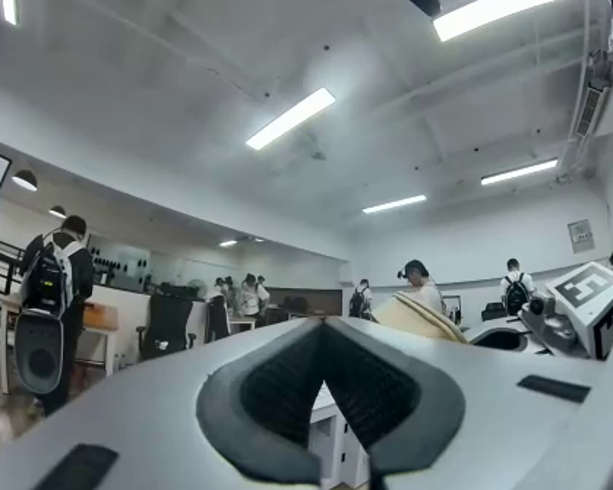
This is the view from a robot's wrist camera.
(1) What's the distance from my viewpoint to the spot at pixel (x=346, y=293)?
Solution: Somewhere near 570.3 centimetres.
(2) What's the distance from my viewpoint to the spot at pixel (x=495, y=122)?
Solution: Somewhere near 224.1 centimetres.
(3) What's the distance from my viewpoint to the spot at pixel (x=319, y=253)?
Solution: Somewhere near 498.6 centimetres.
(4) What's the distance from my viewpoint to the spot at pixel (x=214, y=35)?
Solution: Somewhere near 174.0 centimetres.
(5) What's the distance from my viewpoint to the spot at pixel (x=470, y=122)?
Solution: Somewhere near 237.9 centimetres.
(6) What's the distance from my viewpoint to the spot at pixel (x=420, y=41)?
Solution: Somewhere near 155.2 centimetres.
